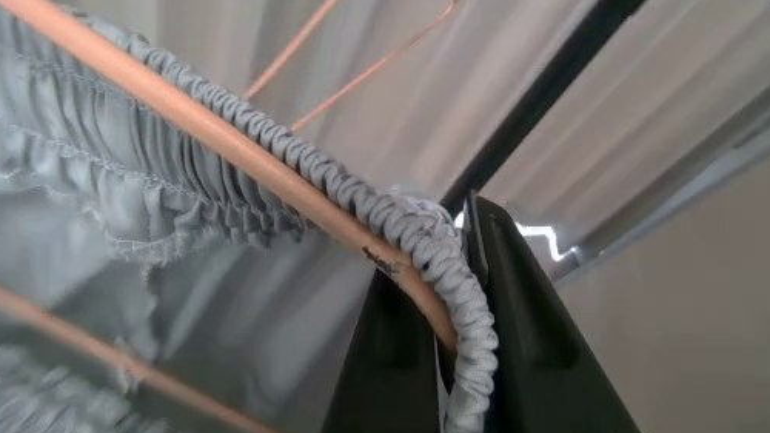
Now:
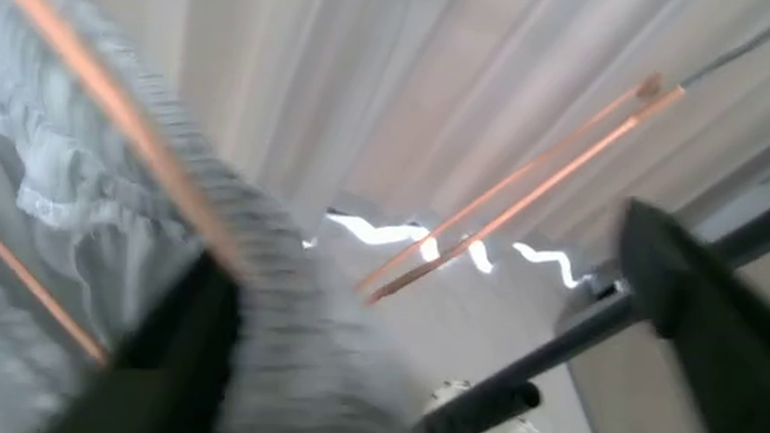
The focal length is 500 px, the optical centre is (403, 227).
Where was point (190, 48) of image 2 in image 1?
[169, 15]
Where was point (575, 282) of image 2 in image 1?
[561, 255]
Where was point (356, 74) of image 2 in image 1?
[324, 38]
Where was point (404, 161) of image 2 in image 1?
[381, 127]
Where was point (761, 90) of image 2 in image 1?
[722, 49]
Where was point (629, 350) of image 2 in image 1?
[608, 316]
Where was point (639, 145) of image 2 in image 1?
[609, 110]
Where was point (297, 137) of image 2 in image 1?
[275, 102]
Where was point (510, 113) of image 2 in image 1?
[478, 78]
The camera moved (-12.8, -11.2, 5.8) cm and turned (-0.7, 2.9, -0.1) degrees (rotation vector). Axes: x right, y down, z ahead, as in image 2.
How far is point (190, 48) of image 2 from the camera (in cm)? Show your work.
Same point in image 1: (169, 15)
Lens distortion: small
Corrected for the turn = (169, 15) rotated by (0.7, -2.9, 0.1) degrees = (136, 2)
Parallax in x = 136 - 190 = -54 px
Pixels from centre = 136 - 403 = -267 px
Depth = (focal length · move right - pixels from centre · move ahead) / parallax = (500 · (-12.8) - (-267) · 5.8) / (-54) = (-6400 - (-1548.6)) / (-54) = -4851.4 / (-54) = 89.8 cm
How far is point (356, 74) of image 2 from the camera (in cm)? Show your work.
Same point in image 1: (324, 38)
Lens distortion: small
Corrected for the turn = (324, 38) rotated by (0.7, -2.9, 0.1) degrees = (298, 29)
Parallax in x = 298 - 356 = -58 px
Pixels from centre = 298 - 403 = -105 px
Depth = (focal length · move right - pixels from centre · move ahead) / parallax = (500 · (-12.8) - (-105) · 5.8) / (-58) = (-6400 - (-609)) / (-58) = -5791 / (-58) = 99.8 cm
